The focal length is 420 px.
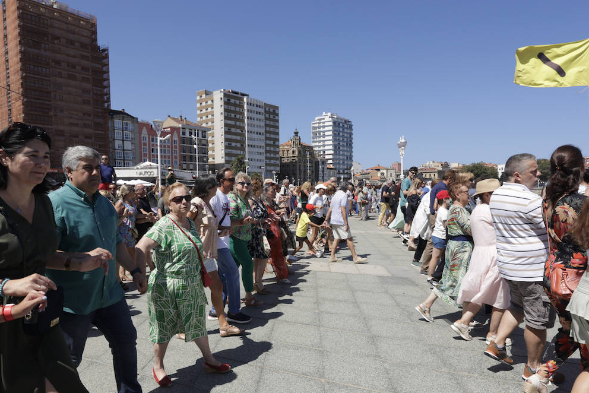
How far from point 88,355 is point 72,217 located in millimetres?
2099

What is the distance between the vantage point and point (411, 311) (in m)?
5.45

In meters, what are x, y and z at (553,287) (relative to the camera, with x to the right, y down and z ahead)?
(1.82, 0.64, 2.89)

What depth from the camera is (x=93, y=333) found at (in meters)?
4.59

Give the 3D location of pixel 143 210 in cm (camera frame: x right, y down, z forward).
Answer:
(-295, 29, 817)

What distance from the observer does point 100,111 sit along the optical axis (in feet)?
237

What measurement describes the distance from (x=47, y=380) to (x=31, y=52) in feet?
245

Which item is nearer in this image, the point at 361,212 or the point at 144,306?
the point at 144,306

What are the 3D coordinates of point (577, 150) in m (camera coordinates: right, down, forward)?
(2.05, -0.33, 3.03)

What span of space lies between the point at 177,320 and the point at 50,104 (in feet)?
240

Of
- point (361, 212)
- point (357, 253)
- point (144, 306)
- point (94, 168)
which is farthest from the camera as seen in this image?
point (361, 212)

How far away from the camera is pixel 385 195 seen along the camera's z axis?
16613 mm

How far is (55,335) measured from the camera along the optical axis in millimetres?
2043

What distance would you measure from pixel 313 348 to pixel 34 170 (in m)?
3.06

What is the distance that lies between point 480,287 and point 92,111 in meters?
76.6

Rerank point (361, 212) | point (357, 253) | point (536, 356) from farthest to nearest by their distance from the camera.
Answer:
point (361, 212) > point (357, 253) > point (536, 356)

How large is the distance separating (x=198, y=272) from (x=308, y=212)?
6.21m

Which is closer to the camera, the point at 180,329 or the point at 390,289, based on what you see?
the point at 180,329

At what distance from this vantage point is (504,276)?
350 centimetres

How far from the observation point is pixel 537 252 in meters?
3.37

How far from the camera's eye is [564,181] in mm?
3028

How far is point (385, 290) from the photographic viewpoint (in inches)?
259

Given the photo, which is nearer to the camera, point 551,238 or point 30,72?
point 551,238
